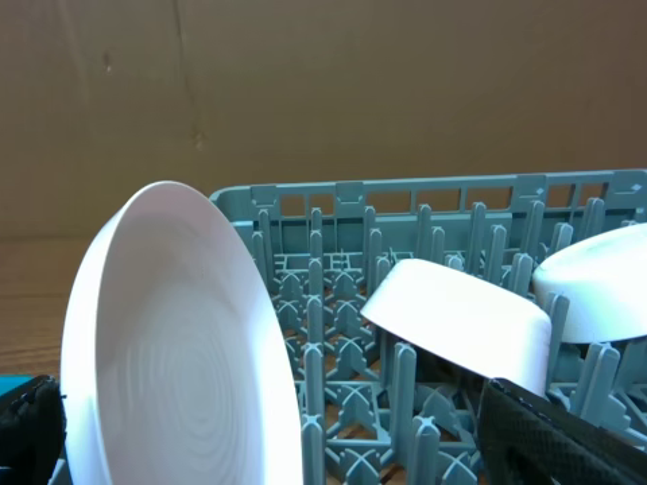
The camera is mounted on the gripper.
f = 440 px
Q1. How far must the jaws travel forward to reach the level of the large white plate at pixel x=179, y=384?
[A] 169 mm
[B] 115 mm
[C] 79 mm
A1. [C] 79 mm

Q2. What is the forward (approach-axis) distance from the jaw tips to the white bowl at pixel x=628, y=275?
[A] 175 mm
[B] 108 mm
A2. [A] 175 mm

Q3. Is the pointing axis of your fingers within 40 mm of the large white plate at pixel x=179, y=384?
[A] Yes
[B] No
A3. [B] No

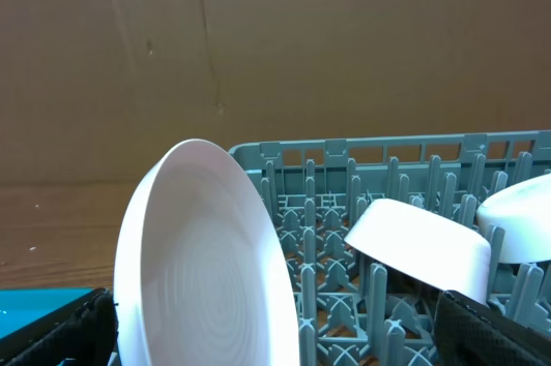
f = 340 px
Q4. How far must the jaws travel forward to reach the level of the large white plate at pixel x=205, y=296?
[A] 17 mm
[B] 77 mm
[C] 36 mm
A4. [B] 77 mm

Q5. What is the forward (approach-axis) distance from the jaw tips to the white bowl at pixel x=550, y=211?
[A] 40 mm
[B] 175 mm
[C] 84 mm
[D] 369 mm
A5. [B] 175 mm

Q6. Is the pointing axis of your fingers within 39 mm of the large white plate at pixel x=205, y=296?
[A] Yes
[B] No
A6. [B] No

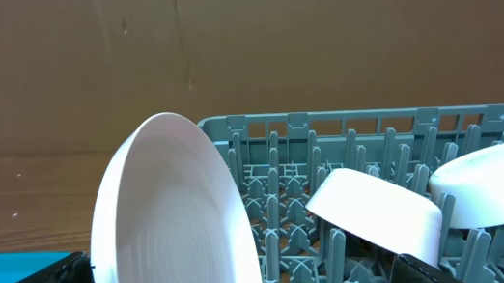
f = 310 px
Q7. How far must the jaws travel forward to reach the level of the white bowl at pixel x=497, y=180?
[A] 656 mm
[B] 339 mm
[C] 175 mm
[D] 1268 mm
A7. [C] 175 mm

Q8. What is the forward (approach-axis) distance from the jaw tips to the large white plate at pixel x=176, y=258?
[A] 48 mm
[B] 126 mm
[C] 78 mm
[D] 30 mm
A8. [C] 78 mm

